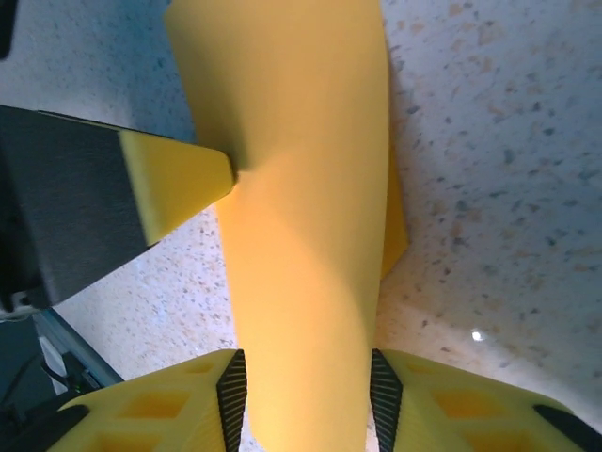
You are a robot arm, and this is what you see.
point (243, 172) observed depth: 147mm
depth diff point (94, 252) - point (439, 79): 21mm
depth reading for point (28, 128): 100mm
dist point (98, 133) to point (434, 309): 109mm
point (98, 133) distance from lens: 104mm
point (52, 343) z distance from camera: 581mm
camera range to point (434, 309): 106mm
